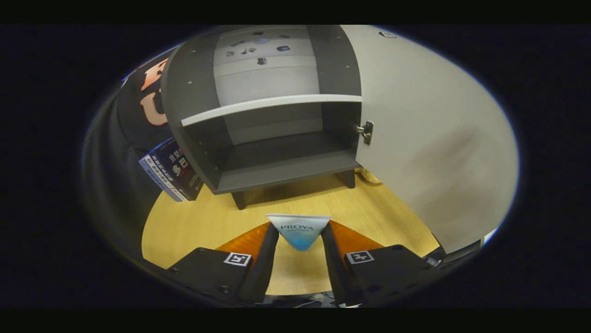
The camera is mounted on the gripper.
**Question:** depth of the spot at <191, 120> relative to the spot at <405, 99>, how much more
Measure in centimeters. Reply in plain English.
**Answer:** It's 4.9 cm deeper.

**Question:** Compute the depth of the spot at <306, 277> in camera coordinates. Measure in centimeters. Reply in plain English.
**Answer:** Depth: 22.3 cm.

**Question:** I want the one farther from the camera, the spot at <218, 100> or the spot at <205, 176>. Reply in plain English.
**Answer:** The spot at <218, 100>, it's more distant.

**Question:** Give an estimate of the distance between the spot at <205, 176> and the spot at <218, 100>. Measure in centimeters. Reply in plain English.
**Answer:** My estimate is 30.8 cm.

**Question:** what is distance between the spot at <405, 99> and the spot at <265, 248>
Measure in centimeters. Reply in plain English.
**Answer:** It's about 27.7 cm.

